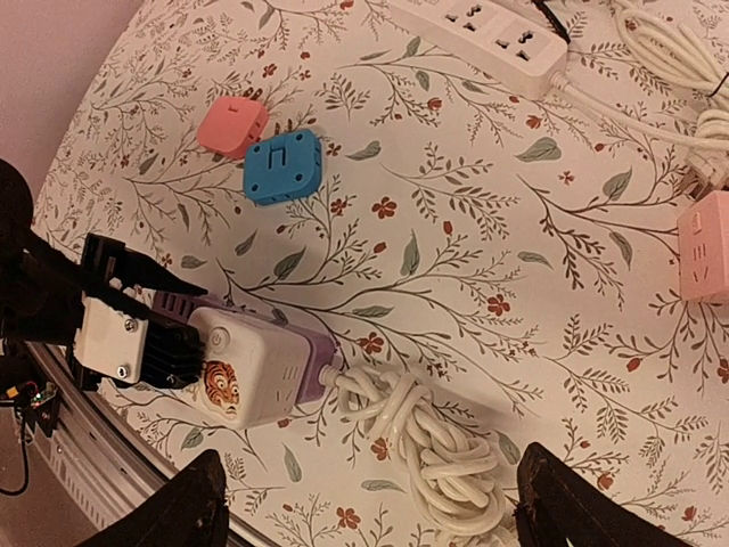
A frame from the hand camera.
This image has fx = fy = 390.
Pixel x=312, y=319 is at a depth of 28 cm.
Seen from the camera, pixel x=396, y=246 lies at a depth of 27 cm.
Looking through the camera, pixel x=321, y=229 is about 29 cm away.
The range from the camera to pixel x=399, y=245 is 27 cm.
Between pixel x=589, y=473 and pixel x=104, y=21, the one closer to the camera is pixel x=589, y=473.
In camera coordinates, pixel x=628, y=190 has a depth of 23 cm.
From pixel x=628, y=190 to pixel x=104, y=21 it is 79 cm.
